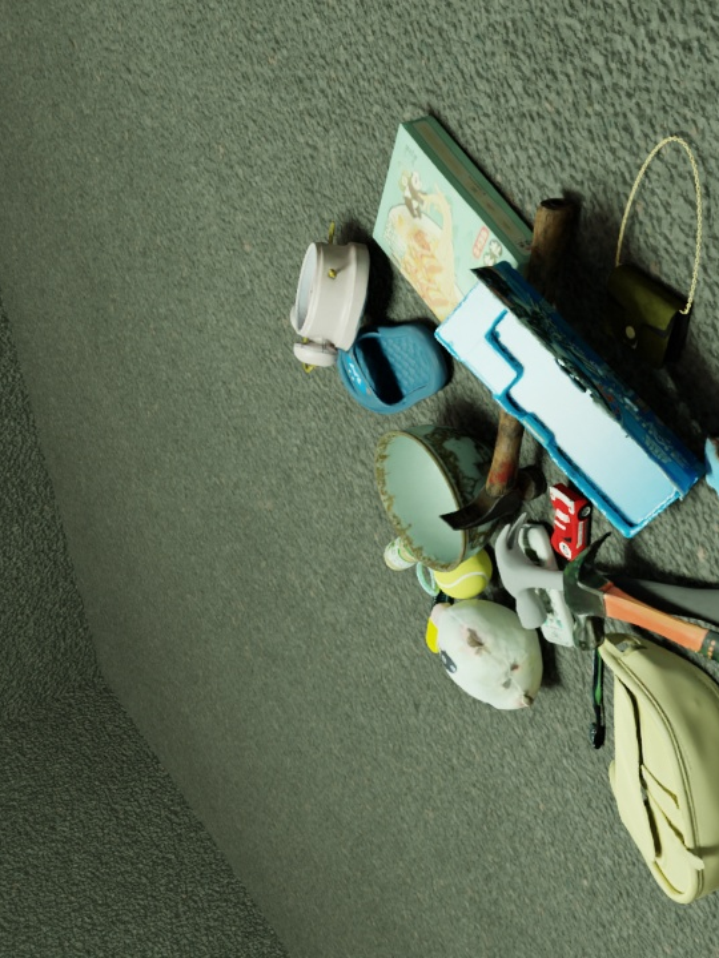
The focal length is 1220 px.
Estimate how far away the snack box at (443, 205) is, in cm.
114.0
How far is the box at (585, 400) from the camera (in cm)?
98.4
